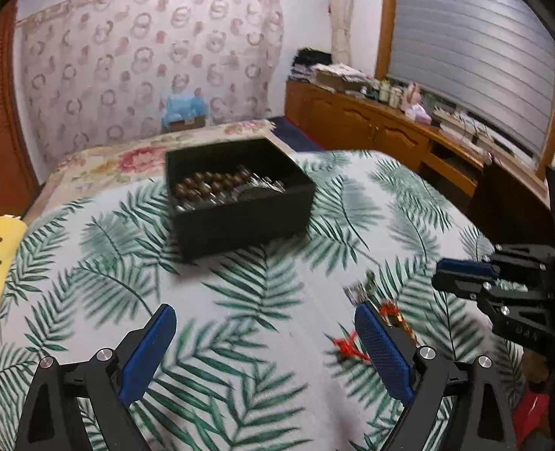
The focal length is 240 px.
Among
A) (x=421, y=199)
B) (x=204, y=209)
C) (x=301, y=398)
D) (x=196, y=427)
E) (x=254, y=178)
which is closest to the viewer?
(x=196, y=427)

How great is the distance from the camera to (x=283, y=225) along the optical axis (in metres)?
0.219

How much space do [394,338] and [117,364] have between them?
0.107 metres

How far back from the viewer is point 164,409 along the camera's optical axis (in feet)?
0.336

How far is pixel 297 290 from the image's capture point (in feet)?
0.617

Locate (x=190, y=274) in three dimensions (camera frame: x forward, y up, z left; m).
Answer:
(0.189, -0.041, 0.075)

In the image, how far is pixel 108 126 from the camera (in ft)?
4.804

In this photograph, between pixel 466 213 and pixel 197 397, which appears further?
pixel 466 213

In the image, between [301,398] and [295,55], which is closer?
[301,398]

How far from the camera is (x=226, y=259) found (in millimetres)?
206

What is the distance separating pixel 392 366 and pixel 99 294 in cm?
22.0

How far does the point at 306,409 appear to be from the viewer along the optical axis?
116mm

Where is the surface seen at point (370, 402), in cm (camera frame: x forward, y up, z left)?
(11.8, -12.0, -6.7)

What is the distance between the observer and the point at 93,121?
1356mm

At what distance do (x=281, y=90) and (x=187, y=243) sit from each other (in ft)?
7.626

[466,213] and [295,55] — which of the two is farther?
[295,55]

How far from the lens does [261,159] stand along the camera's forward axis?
0.295 meters

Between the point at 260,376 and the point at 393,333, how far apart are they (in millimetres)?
95

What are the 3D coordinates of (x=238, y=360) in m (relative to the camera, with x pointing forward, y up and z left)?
(0.139, -0.091, 0.026)

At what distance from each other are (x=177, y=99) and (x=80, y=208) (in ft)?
6.150

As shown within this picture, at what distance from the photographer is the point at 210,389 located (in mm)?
120

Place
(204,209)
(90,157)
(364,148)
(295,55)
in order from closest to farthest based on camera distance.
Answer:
(204,209) → (90,157) → (364,148) → (295,55)

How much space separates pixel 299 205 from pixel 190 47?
6.730 ft
